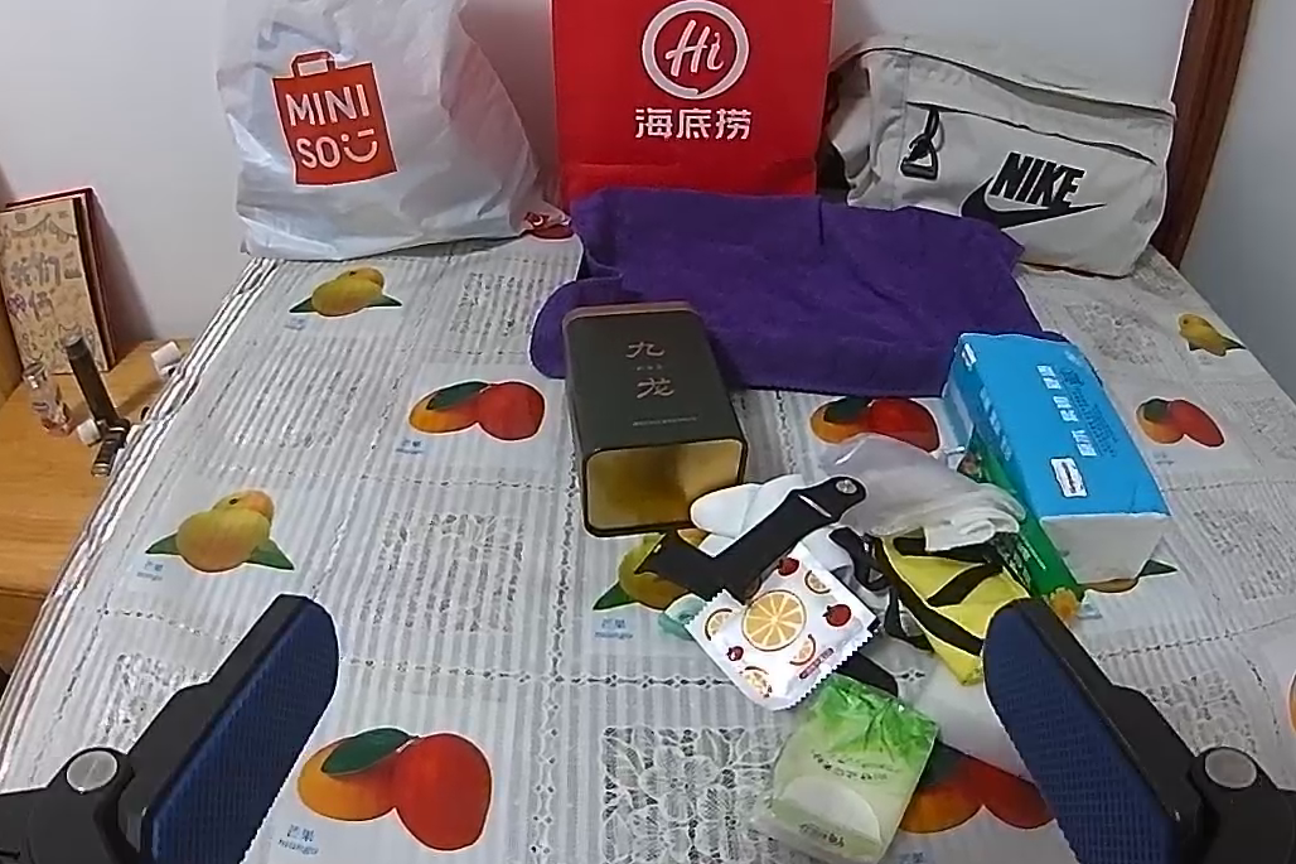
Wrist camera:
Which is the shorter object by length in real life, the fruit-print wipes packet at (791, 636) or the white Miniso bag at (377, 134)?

the fruit-print wipes packet

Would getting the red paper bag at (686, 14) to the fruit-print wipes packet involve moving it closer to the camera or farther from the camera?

closer

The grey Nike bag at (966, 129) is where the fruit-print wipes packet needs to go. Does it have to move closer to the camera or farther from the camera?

farther

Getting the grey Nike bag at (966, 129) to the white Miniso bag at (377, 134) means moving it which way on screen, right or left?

left

